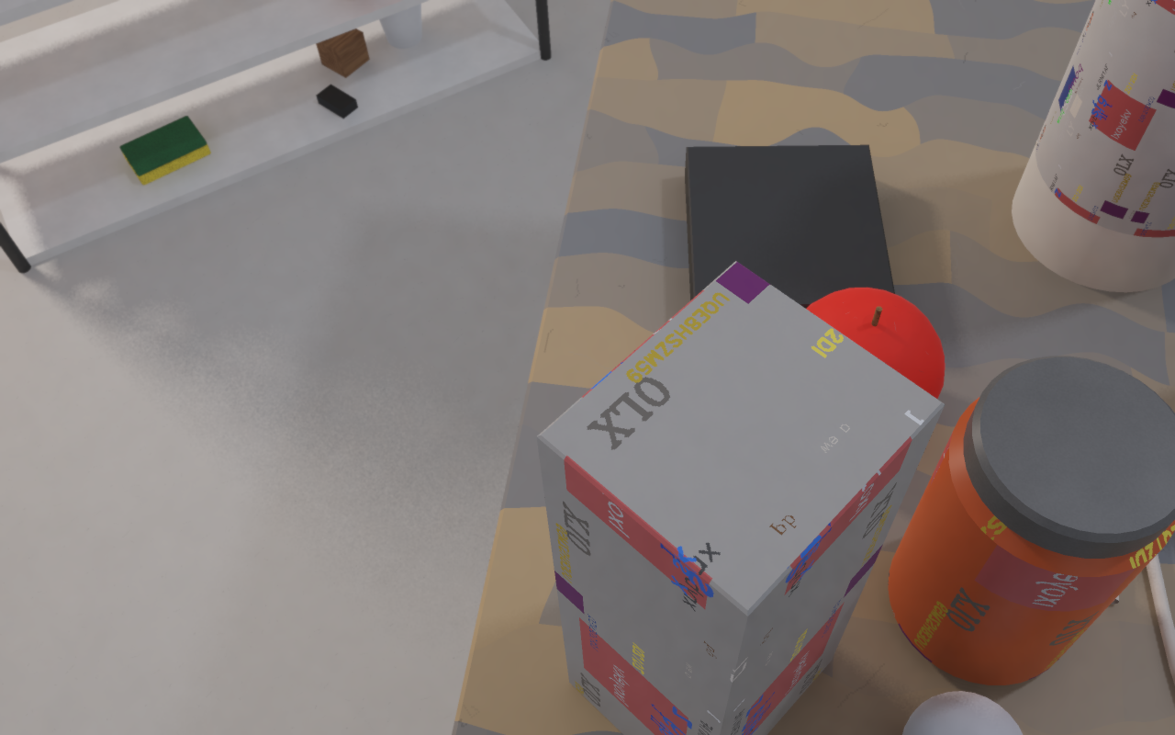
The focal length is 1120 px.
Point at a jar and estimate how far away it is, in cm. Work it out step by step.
Pixel: (1035, 518)
Edges: (948, 441), (1117, 595)
Span in the image = √((1117 − 948)² + (595 − 441)²) = 229 px
True span ≈ 7.0 cm
Distance from the camera = focal length × true span ÷ span in the image = 1120 × 7.0 ÷ 229 = 34.2 cm
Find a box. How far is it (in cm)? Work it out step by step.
Pixel: (786, 218)
Edges: (687, 228), (883, 226)
Span in the image = √((883 − 687)² + (228 − 226)²) = 196 px
True span ≈ 9.3 cm
Distance from the camera = focal length × true span ÷ span in the image = 1120 × 9.3 ÷ 196 = 53.1 cm
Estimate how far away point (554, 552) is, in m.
0.333
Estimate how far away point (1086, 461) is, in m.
0.339
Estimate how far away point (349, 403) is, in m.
1.365
